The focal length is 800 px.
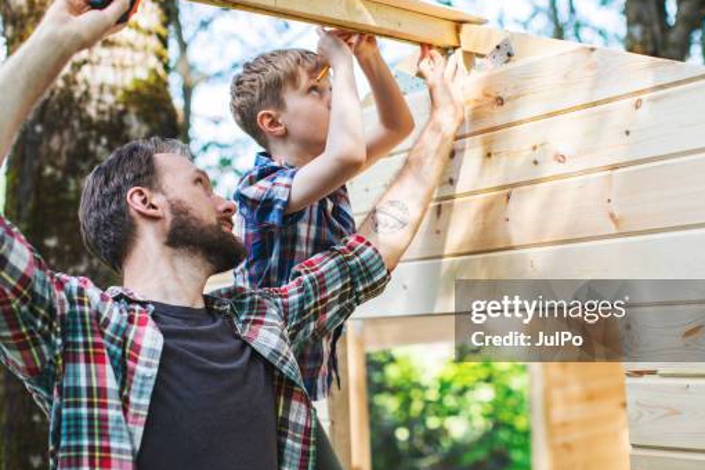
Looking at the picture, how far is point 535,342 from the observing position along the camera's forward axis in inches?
95.3

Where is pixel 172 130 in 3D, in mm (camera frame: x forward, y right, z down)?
(3893, -876, -507)

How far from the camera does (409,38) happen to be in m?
2.31

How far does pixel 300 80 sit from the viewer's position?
2.27 meters

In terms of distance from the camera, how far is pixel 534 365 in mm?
4267

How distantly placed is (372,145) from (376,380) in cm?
644

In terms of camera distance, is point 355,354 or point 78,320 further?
point 355,354

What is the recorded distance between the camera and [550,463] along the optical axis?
14.0 feet

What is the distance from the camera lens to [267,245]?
2.26m

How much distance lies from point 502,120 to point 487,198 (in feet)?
0.82

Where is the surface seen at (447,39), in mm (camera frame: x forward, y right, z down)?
(2452, 294, -606)

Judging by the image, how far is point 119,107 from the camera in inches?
147

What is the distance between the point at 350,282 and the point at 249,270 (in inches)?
13.6

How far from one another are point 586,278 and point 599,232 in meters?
0.14

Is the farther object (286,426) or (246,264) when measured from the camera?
(246,264)

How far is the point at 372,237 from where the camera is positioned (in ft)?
7.37

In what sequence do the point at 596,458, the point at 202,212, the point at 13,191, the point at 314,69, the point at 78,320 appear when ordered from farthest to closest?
the point at 596,458 > the point at 13,191 > the point at 314,69 > the point at 202,212 > the point at 78,320

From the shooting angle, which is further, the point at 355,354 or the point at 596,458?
the point at 596,458

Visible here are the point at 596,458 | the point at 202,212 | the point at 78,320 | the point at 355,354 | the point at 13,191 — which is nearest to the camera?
the point at 78,320

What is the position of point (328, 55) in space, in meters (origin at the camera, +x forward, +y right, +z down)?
(2.12, -0.06, -0.48)

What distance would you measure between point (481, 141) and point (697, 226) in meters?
0.78

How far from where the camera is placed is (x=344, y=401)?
306 centimetres

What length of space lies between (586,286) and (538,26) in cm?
652
